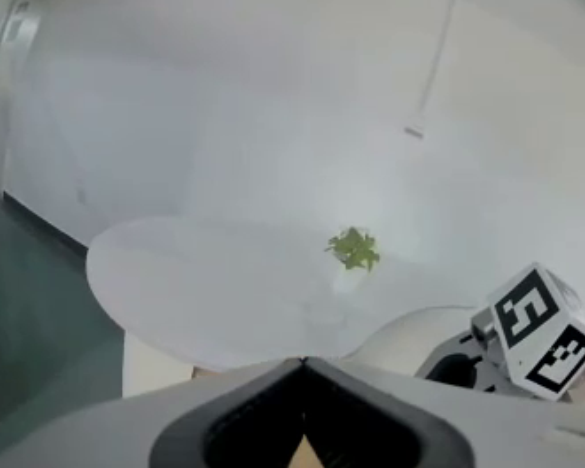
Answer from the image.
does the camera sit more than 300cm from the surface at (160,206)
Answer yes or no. no
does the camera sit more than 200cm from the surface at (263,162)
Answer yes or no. no
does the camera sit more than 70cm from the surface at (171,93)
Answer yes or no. yes
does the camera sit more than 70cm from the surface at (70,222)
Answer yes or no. yes
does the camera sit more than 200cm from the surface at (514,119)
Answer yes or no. no
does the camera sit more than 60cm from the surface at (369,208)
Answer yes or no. yes
